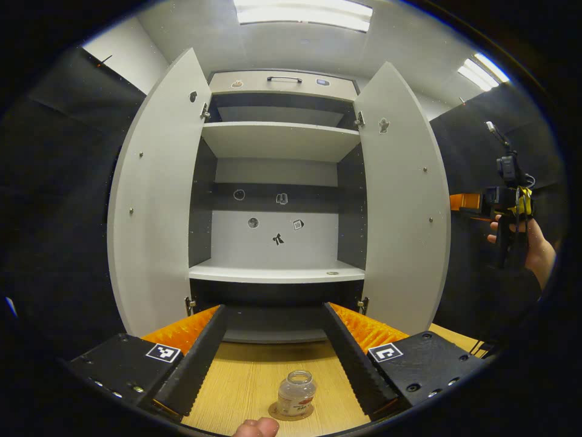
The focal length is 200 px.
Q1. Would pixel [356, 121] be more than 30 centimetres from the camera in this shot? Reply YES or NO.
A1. YES

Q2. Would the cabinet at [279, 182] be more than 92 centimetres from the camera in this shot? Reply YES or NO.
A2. NO

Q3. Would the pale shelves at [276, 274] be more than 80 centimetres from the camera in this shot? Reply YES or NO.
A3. NO

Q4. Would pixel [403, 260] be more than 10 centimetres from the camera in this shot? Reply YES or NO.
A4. YES

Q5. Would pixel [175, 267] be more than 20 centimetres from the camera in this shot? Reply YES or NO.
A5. YES

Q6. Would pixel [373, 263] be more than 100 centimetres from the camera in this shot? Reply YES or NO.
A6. NO

